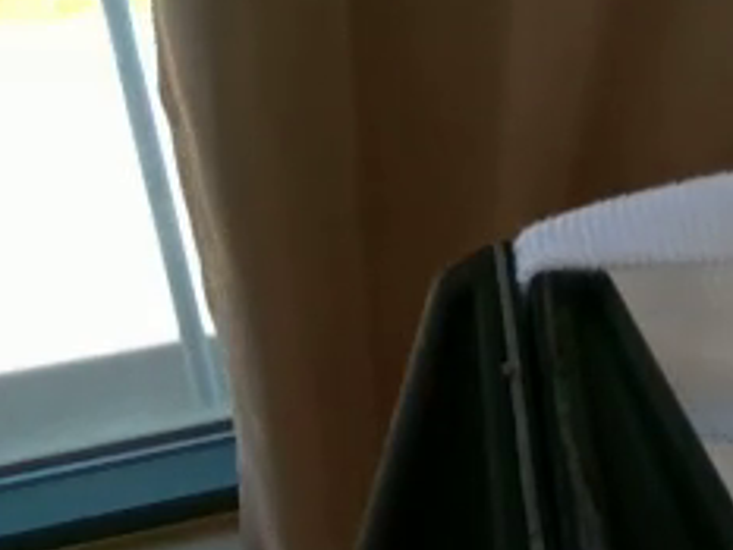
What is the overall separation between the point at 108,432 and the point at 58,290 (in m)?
0.219

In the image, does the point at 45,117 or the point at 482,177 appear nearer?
the point at 482,177

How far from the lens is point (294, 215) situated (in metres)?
0.784

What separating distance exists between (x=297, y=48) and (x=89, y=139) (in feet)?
1.566

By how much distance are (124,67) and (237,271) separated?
1.202ft

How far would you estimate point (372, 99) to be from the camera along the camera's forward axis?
750 mm

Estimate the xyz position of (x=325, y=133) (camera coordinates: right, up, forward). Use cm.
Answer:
(-2.8, 10.1, 75.2)

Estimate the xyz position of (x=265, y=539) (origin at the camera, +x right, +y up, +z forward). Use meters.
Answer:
(-0.103, -0.277, 1.073)

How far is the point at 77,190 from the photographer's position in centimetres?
115.1

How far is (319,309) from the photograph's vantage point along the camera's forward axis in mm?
861

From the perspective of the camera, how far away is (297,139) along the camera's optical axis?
0.743m

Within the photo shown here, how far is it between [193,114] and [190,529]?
2.577 feet

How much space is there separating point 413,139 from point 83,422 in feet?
2.545

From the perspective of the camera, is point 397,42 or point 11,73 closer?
point 397,42

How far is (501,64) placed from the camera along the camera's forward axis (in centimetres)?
69.6

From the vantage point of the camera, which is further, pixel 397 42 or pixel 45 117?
pixel 45 117

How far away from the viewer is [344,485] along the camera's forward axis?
1.037 metres

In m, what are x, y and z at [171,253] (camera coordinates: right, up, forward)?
(-0.225, 0.024, 1.227)

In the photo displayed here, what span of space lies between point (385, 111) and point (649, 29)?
0.198 metres

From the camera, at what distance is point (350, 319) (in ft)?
2.924

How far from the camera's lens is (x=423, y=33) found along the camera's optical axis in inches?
27.46
